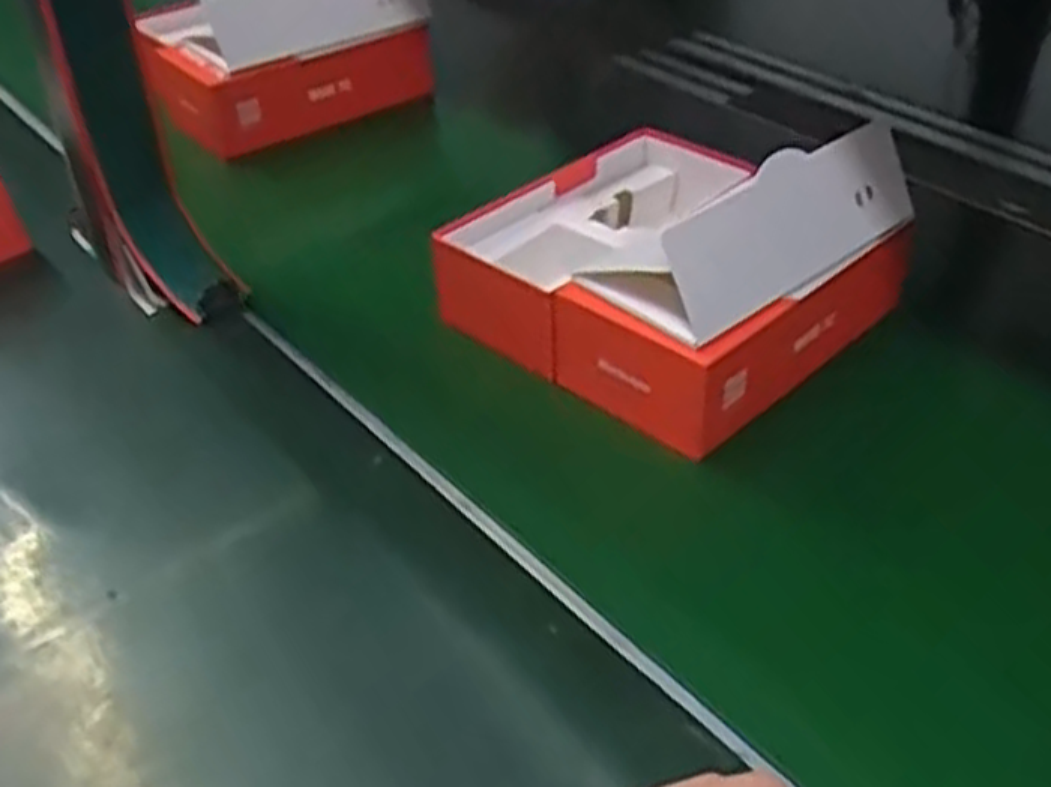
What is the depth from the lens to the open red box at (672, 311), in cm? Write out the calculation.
Edge pixels: (433, 278), (904, 278)
Physical size across the view ≈ 25.0 cm
Apparent size = 904 - 433 = 471 px
Focal length ≈ 1100 px
Distance = focal length * physical size / apparent size = 1100 * 25.0 / 471 = 58.4 cm
